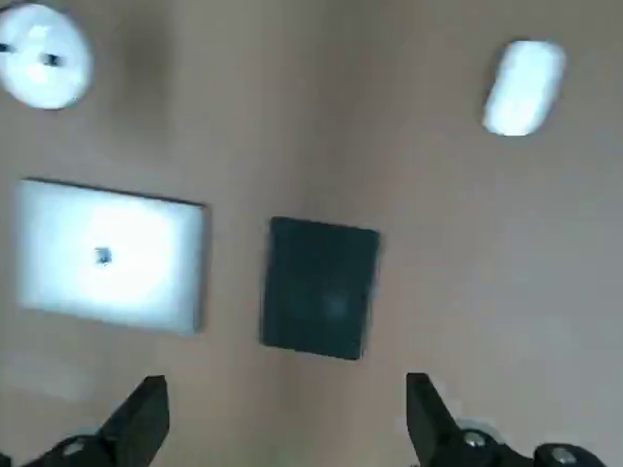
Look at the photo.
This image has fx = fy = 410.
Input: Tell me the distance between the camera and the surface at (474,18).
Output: 49.6 cm
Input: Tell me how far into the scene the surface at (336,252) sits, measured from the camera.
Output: 58.3 cm
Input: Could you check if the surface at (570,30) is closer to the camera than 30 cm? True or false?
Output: False
